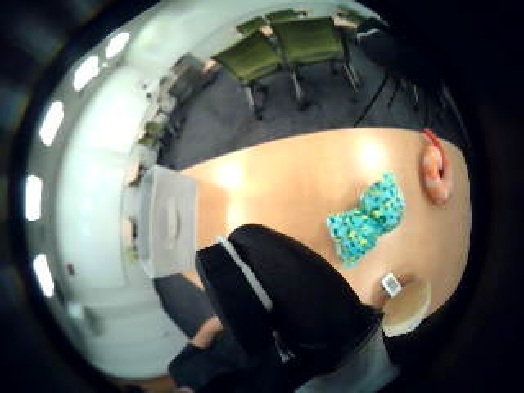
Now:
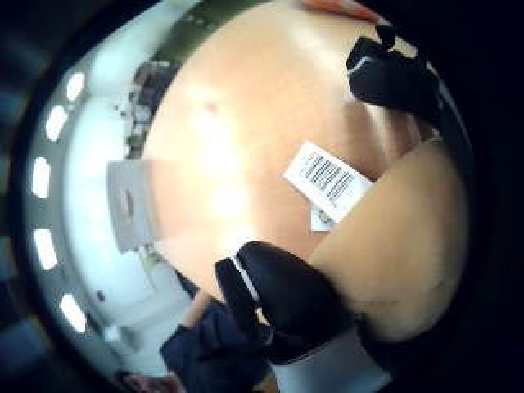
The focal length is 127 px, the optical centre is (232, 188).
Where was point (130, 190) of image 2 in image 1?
[180, 211]
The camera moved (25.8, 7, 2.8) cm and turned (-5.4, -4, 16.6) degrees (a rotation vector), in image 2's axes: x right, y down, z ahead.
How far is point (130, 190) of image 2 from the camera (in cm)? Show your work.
Match in image 1: (180, 211)
Lens distortion: too large to triangulate
Estimated depth ~ 38.2 cm
